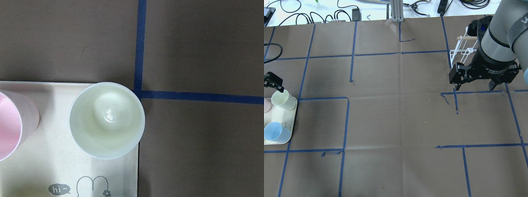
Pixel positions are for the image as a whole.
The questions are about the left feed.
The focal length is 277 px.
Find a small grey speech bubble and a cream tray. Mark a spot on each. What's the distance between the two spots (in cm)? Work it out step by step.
Small grey speech bubble: at (58, 188), depth ≈ 36.8 cm
Cream tray: at (127, 179), depth ≈ 37.0 cm
Gap across the image ≈ 9.2 cm
Depth gap = 37.0 - 36.8 = 0.2 cm
Total distance = √(gap across the image² + depth gap²) = √(9.2² + 0.2²) = 9.2 cm
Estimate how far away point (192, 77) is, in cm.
35.3
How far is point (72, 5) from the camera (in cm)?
33.6
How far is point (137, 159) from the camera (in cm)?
36.2
